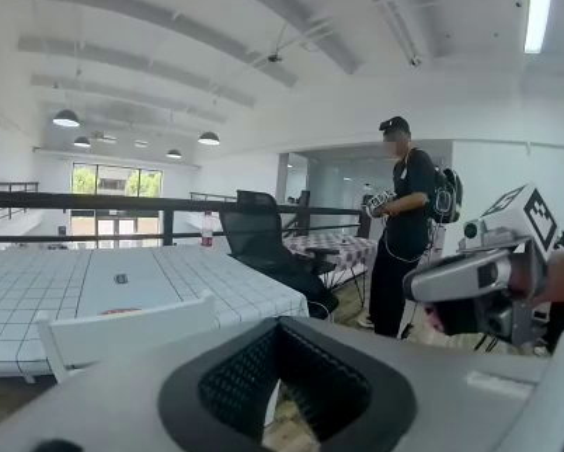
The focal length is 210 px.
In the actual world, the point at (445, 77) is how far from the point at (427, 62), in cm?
35.8 cm.
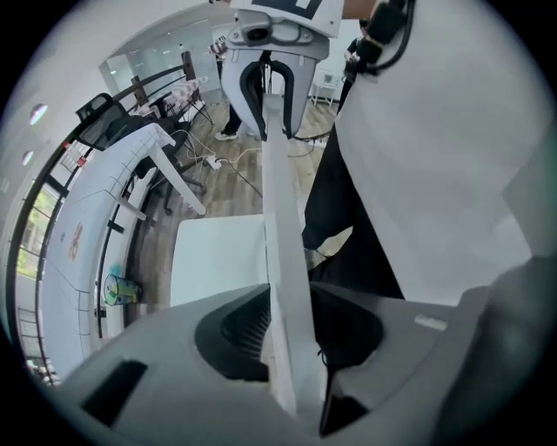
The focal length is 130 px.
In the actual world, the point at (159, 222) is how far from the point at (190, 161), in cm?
81.0 cm.
